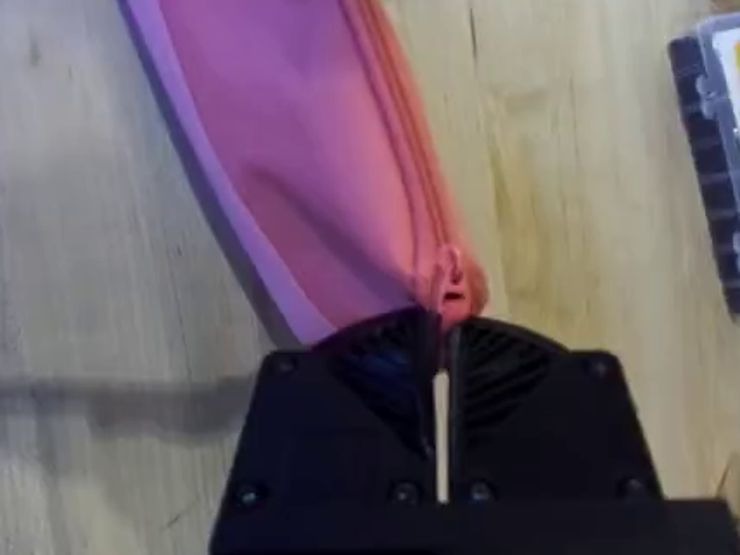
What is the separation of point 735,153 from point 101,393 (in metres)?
0.374

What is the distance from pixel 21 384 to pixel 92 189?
0.271 ft

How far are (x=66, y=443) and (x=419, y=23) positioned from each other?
0.844 feet

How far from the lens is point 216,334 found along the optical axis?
0.291m

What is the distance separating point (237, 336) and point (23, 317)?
8.3cm

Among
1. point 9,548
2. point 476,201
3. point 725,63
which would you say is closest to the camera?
point 9,548

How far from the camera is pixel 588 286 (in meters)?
0.366

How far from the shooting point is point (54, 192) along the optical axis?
10.69 inches

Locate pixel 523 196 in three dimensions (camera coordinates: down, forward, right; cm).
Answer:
(-4.6, 35.1, 8.7)

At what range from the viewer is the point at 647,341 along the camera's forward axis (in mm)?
380

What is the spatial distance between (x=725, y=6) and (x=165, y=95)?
14.88 inches

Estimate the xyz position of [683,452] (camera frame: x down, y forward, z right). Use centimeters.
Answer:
(11.2, 38.8, 20.0)

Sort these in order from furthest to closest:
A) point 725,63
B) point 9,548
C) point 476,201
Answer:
1. point 725,63
2. point 476,201
3. point 9,548

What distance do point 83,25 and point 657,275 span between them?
33.7 centimetres

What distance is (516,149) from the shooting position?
0.350m

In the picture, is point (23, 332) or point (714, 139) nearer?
point (23, 332)

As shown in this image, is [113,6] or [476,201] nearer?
[113,6]

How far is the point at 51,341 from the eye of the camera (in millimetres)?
269

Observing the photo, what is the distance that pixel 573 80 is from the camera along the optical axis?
36.7 centimetres

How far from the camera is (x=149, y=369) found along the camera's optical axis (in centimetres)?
28.1

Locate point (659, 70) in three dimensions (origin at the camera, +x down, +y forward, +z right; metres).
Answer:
(-0.135, 0.393, 0.188)

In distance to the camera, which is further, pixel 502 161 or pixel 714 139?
pixel 714 139

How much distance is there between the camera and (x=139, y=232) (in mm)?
282
